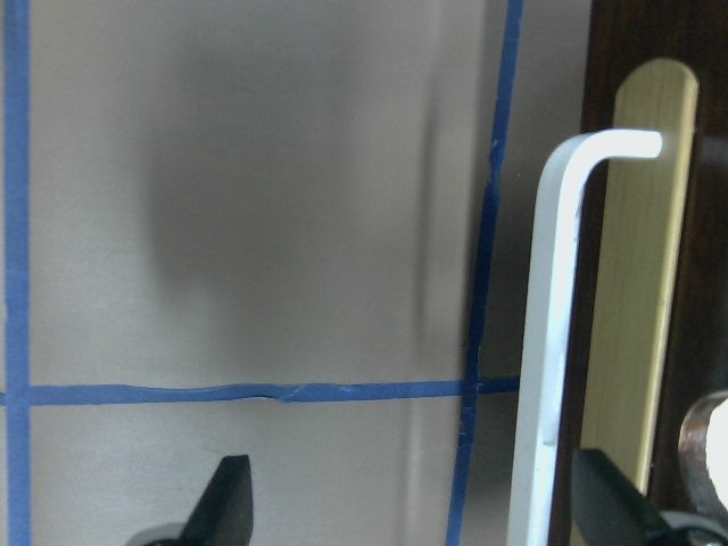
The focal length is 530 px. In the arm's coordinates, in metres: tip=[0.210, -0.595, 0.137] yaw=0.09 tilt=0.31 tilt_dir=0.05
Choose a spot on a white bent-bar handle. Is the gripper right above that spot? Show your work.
White bent-bar handle: pixel (552, 341)
Spot straight below the gripper: (313, 349)
Offset right in the picture: about 0.051 m
Offset up in the picture: about 0.033 m
Picture right, in the arm's axes = (cos(yaw), sin(yaw)) = (cos(0.09), sin(0.09)) = (0.996, 0.090)
Picture up, in the arm's axes = (-sin(yaw), cos(yaw)) = (-0.090, 0.996)
Move = offset right * picture right + offset up * picture up = 0.051 * (0.996, 0.090) + 0.033 * (-0.090, 0.996) = (0.048, 0.037) m
Target = tip + move = (0.210, -0.595) + (0.048, 0.037) = (0.258, -0.558) m
Length of the move = sqrt(0.048^2 + 0.037^2) = 0.061 m
Lined up (within 0.02 m)? 0.061 >= 0.02, so no
